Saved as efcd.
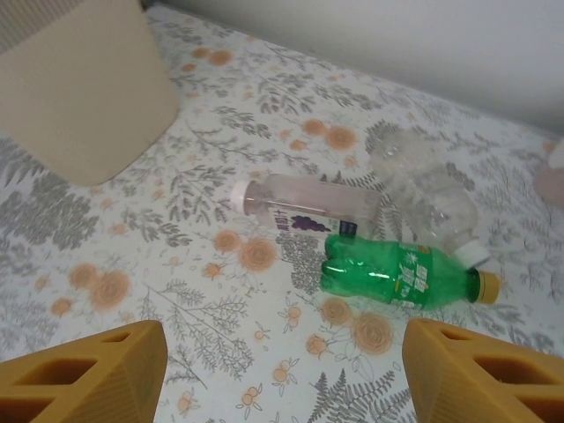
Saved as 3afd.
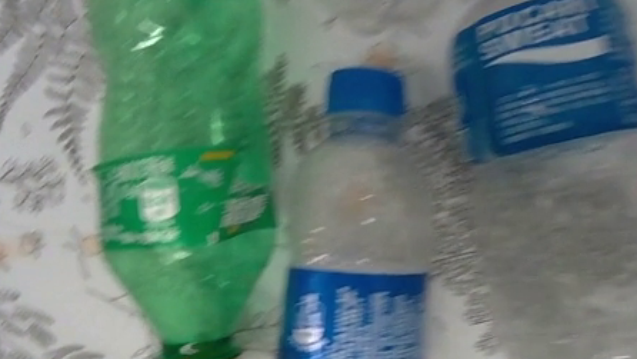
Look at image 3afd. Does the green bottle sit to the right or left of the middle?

left

